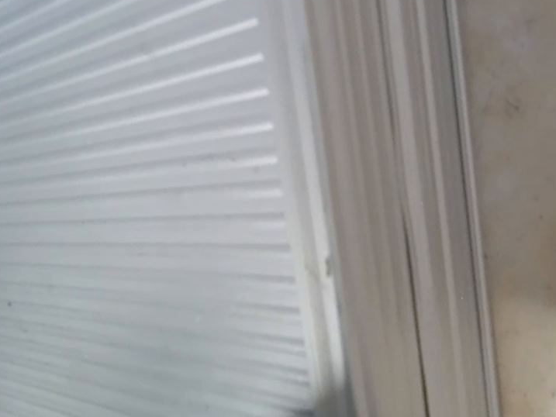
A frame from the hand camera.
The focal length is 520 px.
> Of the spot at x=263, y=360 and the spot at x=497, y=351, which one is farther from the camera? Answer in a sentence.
The spot at x=497, y=351 is the farther one.
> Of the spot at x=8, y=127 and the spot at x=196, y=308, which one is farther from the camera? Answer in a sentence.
The spot at x=8, y=127 is the farther one.
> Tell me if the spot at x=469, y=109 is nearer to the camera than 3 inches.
no
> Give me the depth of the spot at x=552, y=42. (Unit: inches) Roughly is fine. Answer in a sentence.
That's 4 inches.
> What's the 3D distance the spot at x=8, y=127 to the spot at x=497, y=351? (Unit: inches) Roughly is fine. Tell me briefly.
About 5 inches apart.
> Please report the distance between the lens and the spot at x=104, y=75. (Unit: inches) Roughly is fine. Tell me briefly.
Roughly 4 inches from the viewpoint.
